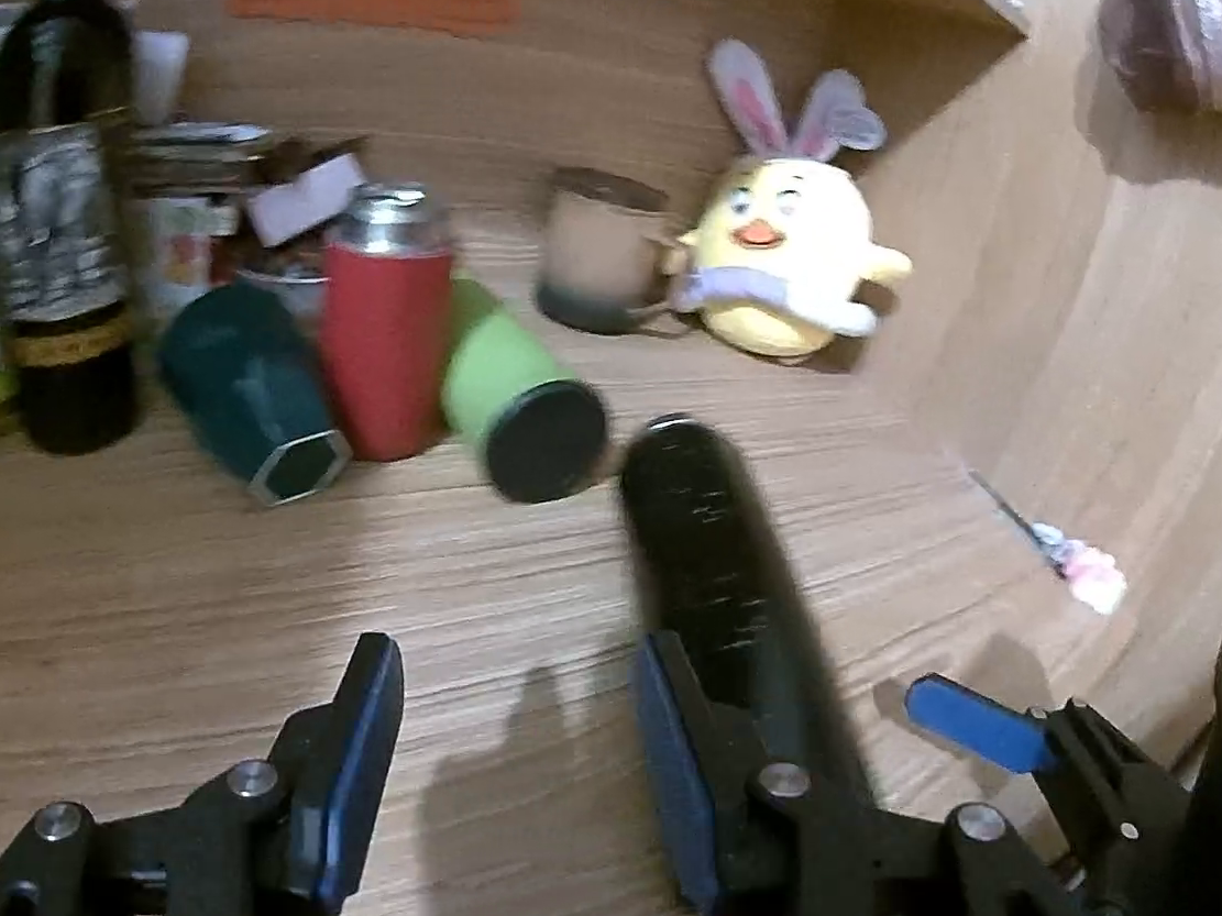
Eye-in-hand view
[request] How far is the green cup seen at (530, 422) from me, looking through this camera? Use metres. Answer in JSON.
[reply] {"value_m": 0.296}
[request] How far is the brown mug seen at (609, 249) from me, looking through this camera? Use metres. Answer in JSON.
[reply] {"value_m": 0.472}
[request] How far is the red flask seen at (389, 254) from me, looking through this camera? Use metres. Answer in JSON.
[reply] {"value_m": 0.268}
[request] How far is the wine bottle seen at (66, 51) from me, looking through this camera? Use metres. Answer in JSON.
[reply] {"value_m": 0.188}
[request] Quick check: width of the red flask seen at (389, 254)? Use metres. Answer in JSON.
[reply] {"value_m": 0.057}
